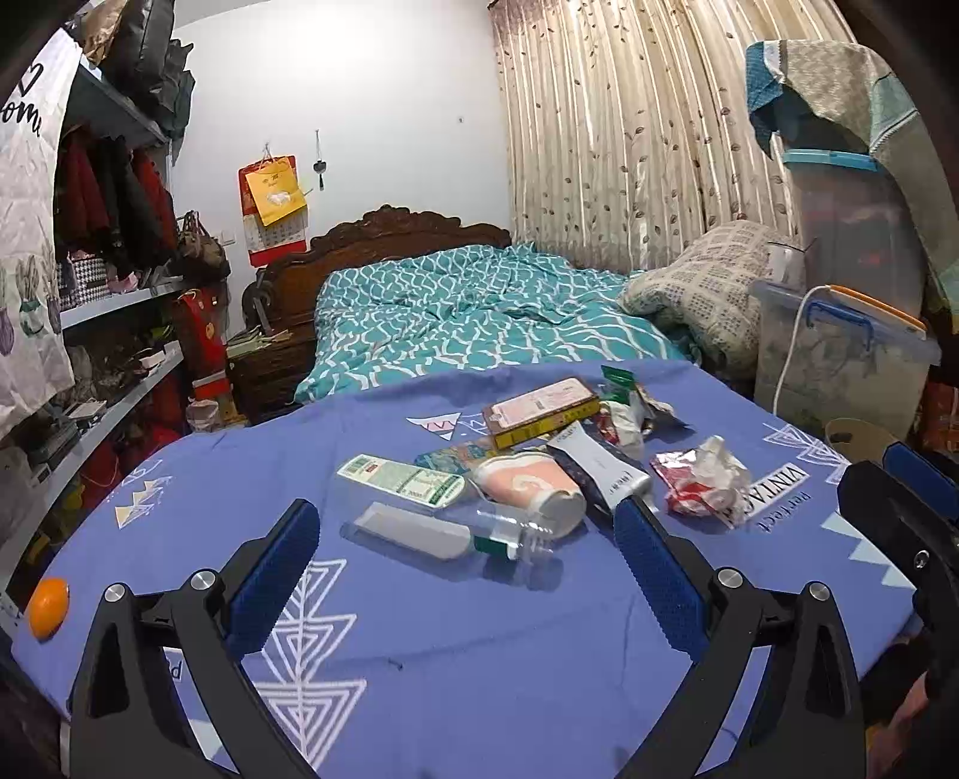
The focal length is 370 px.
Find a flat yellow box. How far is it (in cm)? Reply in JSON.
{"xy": [543, 411], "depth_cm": 37.7}
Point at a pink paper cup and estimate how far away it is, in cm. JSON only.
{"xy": [528, 486], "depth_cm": 30.1}
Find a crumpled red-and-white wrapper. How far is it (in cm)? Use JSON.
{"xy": [702, 483], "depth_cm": 27.0}
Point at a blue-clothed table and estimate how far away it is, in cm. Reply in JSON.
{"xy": [480, 630], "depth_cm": 22.1}
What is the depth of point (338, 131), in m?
1.728
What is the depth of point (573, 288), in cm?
164.0
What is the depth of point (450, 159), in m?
2.077
